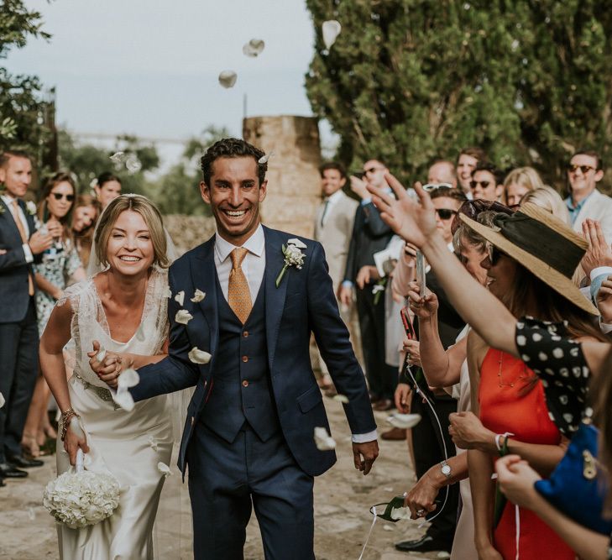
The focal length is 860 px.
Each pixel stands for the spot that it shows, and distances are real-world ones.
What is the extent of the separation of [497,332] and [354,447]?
1.35 meters

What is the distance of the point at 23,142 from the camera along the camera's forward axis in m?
8.12

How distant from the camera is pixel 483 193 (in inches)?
274

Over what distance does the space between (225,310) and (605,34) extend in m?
9.69

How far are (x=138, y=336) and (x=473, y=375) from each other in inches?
69.9

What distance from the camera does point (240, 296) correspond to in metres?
3.48

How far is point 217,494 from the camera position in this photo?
137 inches

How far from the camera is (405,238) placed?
252cm

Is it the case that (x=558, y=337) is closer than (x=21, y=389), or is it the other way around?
(x=558, y=337)

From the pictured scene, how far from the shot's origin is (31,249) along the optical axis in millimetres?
6902

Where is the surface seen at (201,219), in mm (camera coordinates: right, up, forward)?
(-2069, 1201, 17016)

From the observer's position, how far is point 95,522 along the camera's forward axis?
12.2 feet

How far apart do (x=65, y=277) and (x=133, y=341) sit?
12.4 ft

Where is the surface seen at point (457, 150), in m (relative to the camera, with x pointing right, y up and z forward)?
(1.97, 1.69, 11.17)

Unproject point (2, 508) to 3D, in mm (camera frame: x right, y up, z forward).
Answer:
(-2099, -1581, 5930)

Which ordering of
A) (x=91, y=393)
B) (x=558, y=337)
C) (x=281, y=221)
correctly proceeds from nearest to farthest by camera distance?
(x=558, y=337)
(x=91, y=393)
(x=281, y=221)

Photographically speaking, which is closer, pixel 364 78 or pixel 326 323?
pixel 326 323

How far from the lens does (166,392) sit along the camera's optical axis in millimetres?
3648

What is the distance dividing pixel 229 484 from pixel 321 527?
2.41 m

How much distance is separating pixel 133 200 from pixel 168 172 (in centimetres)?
2643

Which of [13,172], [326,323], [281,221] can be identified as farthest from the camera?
[281,221]

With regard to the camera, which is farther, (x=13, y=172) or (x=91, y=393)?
(x=13, y=172)

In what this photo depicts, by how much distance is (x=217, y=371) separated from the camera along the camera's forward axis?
3482mm
